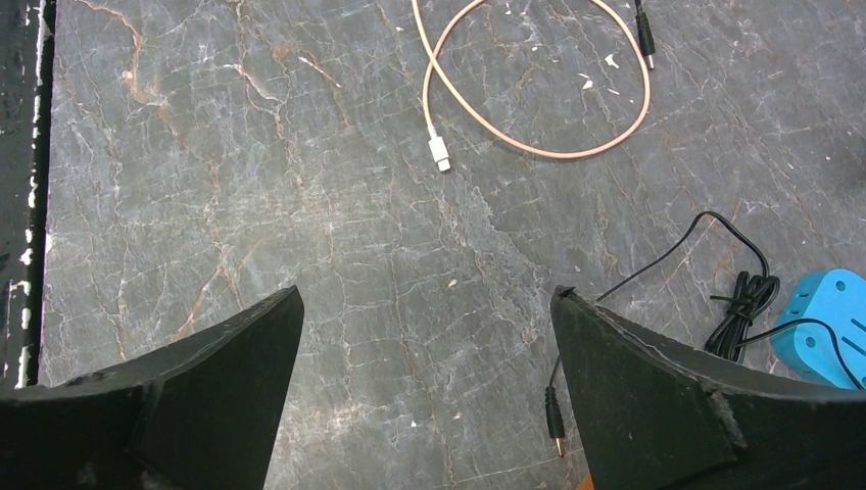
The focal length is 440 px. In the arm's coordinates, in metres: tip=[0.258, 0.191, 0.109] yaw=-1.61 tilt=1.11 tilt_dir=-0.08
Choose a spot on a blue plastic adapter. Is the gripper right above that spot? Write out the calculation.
Blue plastic adapter: pixel (828, 300)
Where the gripper would land: (411, 315)
Error right in the image ≈ 0.237 m
Error up in the image ≈ 0.008 m
Image right, in the arm's axes = (cos(yaw), sin(yaw)) = (cos(-1.61), sin(-1.61)) = (-0.039, -0.999)
Image up, in the arm's axes = (-sin(yaw), cos(yaw)) = (0.999, -0.039)
Move = error right × image right + error up × image up = 0.237 × (-0.039, -0.999) + 0.008 × (0.999, -0.039) = (-0.001, -0.237) m
Goal = tip + move = (0.258, 0.191) + (-0.001, -0.237) = (0.257, -0.046) m
Distance to move = √((-0.001)² + (-0.237)²) = 0.237 m
Lined up (within 0.02 m)? 0.237 ≥ 0.02, so no
